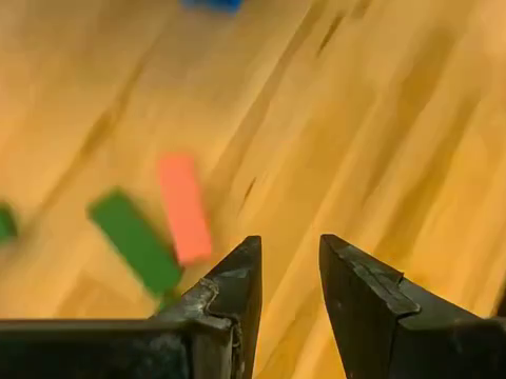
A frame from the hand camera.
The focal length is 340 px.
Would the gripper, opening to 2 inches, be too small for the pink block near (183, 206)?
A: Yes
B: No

B

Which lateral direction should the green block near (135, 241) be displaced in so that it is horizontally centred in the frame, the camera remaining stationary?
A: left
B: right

B

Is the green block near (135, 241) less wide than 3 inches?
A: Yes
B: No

A

